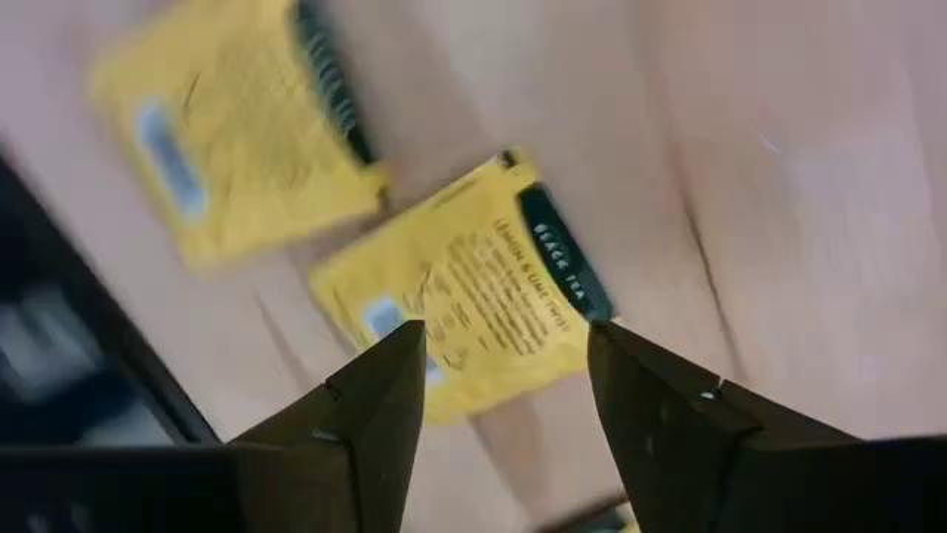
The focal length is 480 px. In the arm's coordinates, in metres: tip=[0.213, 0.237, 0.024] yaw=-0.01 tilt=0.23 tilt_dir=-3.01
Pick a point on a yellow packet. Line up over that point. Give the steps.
Yellow packet: pixel (471, 265)
Where the gripper would land: (529, 297)
Offset right in the picture ≈ -0.016 m
Offset up in the picture ≈ 0.008 m
Picture right, in the arm's axes = (cos(yaw), sin(yaw)) = (cos(-0.01), sin(-0.01)) = (1.000, -0.010)
Picture up, in the arm's axes = (-sin(yaw), cos(yaw)) = (0.010, 1.000)
Move = offset right * picture right + offset up * picture up = -0.016 * (1.000, -0.010) + 0.008 * (0.010, 1.000) = (-0.016, 0.008) m
New position = tip + move = (0.213, 0.237) + (-0.016, 0.008) = (0.197, 0.245) m
Distance to move = sqrt((-0.016)^2 + 0.008^2) = 0.018 m
Lined up before the move (within 0.02 m)? 0.018 < 0.02, so yes
